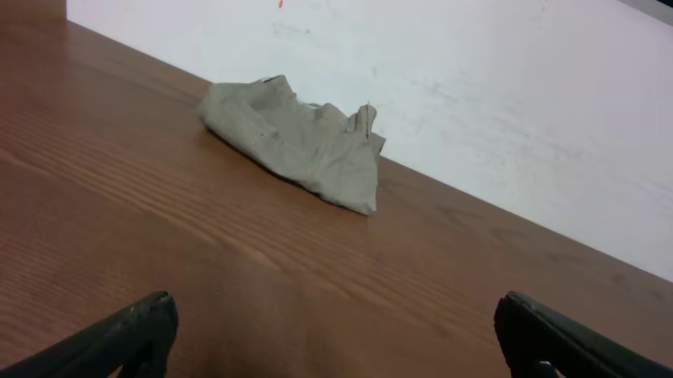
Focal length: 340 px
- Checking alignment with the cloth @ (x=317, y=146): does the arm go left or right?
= left
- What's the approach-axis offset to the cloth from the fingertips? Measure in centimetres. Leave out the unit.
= 35.8
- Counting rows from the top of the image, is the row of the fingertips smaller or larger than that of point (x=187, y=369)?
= smaller
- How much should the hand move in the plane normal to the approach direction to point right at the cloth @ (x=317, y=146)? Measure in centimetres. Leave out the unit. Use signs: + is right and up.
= -2.9, -7.4
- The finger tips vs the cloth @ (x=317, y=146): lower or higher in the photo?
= lower
